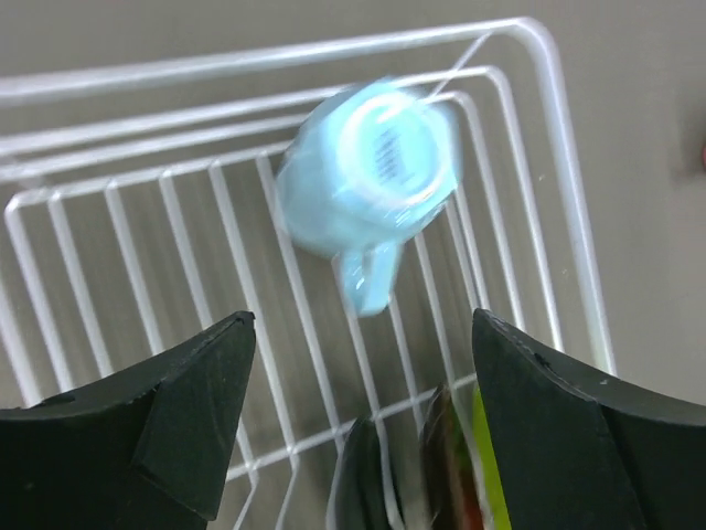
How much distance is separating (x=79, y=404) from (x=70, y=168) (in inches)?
9.35

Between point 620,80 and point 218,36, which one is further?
point 620,80

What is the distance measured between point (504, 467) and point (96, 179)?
26.8 centimetres

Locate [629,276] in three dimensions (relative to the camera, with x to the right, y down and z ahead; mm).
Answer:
(249, 10, 393)

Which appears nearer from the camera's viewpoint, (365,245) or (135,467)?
(135,467)

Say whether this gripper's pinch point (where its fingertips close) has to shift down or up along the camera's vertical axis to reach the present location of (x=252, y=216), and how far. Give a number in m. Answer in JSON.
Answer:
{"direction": "up", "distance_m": 0.052}

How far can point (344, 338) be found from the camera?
310 millimetres

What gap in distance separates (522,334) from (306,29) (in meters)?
0.270

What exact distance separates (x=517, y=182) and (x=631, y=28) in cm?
19.3

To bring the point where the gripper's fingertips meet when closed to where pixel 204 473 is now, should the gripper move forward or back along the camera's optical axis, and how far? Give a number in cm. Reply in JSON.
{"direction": "back", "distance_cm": 4.4}

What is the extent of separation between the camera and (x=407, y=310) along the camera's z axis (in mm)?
325

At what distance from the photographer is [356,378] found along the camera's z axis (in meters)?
0.314

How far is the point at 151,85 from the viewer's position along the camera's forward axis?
10.59 inches

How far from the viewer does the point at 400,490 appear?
323mm

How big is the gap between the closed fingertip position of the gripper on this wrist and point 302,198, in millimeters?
77

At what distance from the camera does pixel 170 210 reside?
27.3cm

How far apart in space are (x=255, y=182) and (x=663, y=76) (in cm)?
39.4

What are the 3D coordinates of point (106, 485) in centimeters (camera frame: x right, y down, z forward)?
(-4.0, 3.5, 6.8)

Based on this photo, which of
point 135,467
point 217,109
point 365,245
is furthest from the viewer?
point 217,109

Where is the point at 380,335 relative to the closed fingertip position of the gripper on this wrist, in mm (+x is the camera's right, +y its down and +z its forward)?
(15, 32, 169)

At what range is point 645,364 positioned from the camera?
40.1 cm

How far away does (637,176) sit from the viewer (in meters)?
0.394

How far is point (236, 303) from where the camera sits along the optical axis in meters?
0.287

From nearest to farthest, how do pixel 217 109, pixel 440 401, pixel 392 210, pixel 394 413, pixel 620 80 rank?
1. pixel 392 210
2. pixel 440 401
3. pixel 217 109
4. pixel 394 413
5. pixel 620 80

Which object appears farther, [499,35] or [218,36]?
[499,35]

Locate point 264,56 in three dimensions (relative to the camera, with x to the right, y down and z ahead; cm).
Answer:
(-6.3, -14.0, 28.7)

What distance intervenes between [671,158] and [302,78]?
1.166 ft
